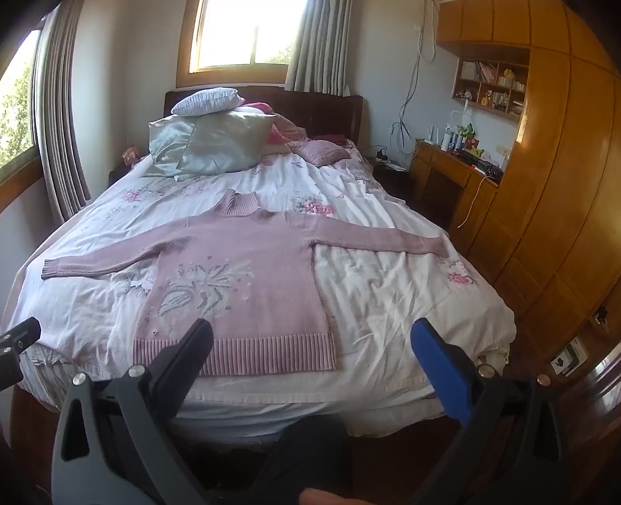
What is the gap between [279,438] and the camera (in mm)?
425

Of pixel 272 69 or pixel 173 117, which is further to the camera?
pixel 272 69

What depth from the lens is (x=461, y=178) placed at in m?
1.706

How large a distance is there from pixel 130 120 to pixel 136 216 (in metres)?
1.855

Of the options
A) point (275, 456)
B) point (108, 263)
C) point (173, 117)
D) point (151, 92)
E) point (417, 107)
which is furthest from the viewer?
point (417, 107)

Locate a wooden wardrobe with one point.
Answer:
(553, 232)

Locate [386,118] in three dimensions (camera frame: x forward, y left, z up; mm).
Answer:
(2080, -767, 1352)

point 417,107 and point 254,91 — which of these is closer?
point 254,91

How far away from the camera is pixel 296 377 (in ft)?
1.403

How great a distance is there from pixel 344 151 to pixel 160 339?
1520 millimetres

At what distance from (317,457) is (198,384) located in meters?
0.271

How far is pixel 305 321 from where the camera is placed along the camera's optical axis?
1.606ft

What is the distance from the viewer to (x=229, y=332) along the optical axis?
1.473 feet

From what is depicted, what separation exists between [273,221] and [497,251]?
160.1cm

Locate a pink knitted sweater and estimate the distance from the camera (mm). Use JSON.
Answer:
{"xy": [240, 268], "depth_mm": 595}

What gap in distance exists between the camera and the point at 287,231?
73.6cm

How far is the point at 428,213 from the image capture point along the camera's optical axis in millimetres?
2287

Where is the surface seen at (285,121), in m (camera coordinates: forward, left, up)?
(1.578, 0.187, 0.961)

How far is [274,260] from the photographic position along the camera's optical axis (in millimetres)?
630

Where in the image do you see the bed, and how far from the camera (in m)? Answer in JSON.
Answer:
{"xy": [409, 295], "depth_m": 0.583}
